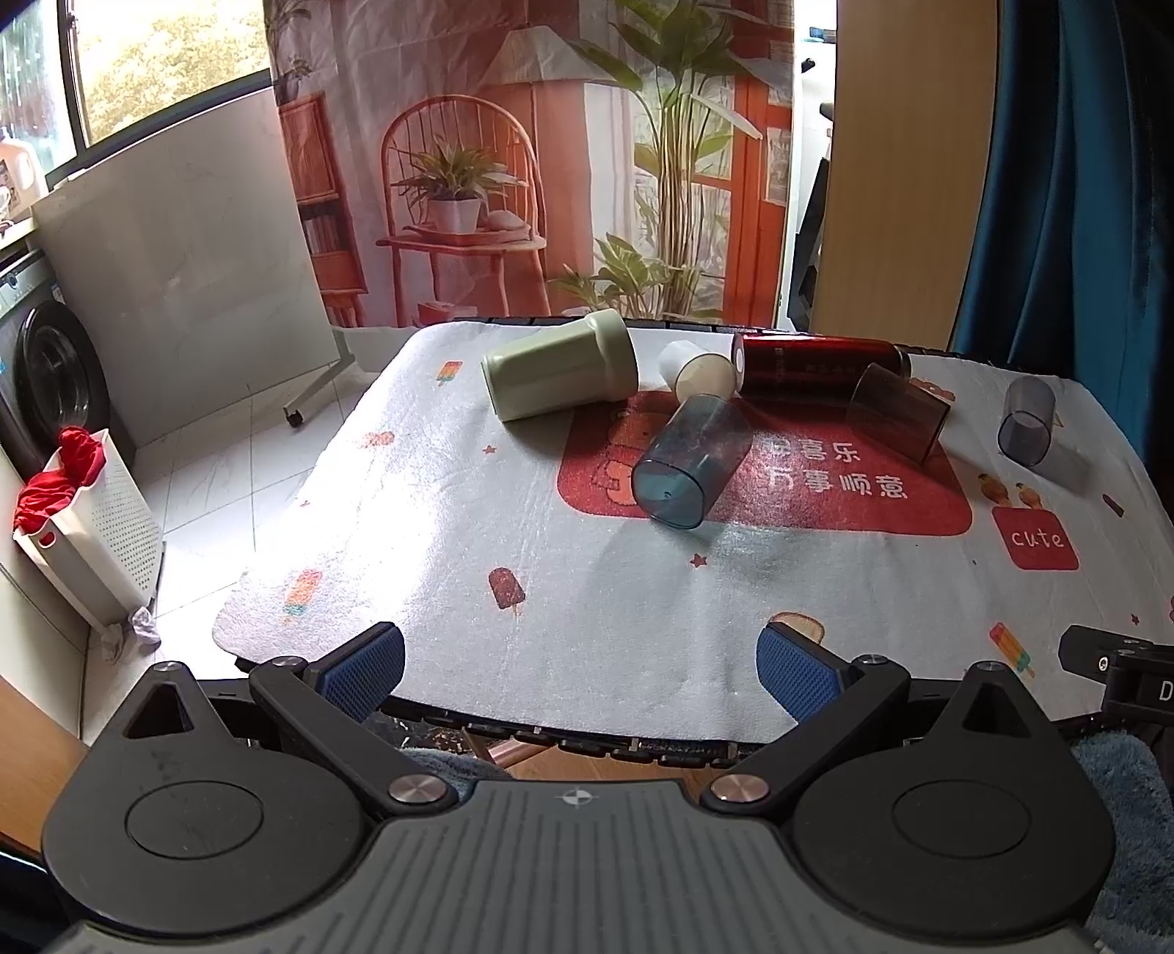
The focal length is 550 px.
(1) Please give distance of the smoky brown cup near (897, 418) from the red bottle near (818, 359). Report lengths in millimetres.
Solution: 102 mm
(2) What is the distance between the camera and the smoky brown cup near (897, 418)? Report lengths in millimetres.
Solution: 429 mm
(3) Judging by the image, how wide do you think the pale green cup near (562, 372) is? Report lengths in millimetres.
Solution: 78 mm
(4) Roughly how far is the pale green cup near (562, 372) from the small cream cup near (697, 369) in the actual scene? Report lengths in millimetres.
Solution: 121 mm
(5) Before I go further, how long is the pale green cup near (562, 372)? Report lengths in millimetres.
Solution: 132 mm
